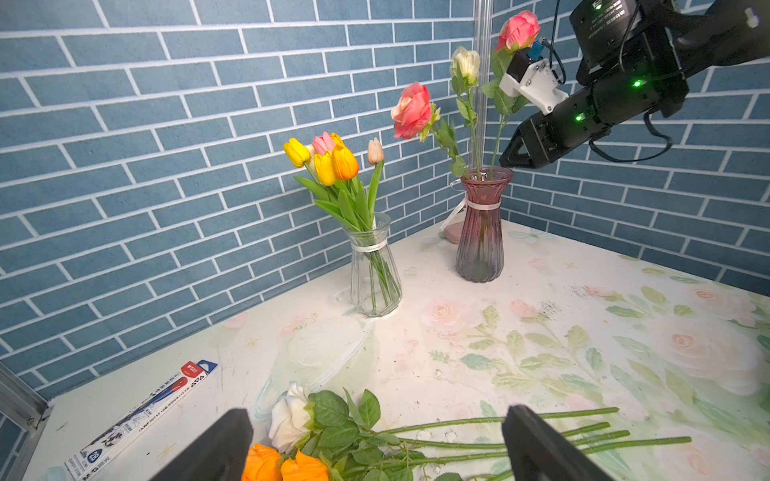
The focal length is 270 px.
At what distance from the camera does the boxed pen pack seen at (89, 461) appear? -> Approximately 0.371 meters
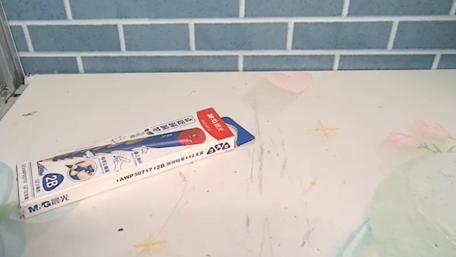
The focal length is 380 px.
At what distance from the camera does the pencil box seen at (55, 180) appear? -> Approximately 0.304 meters
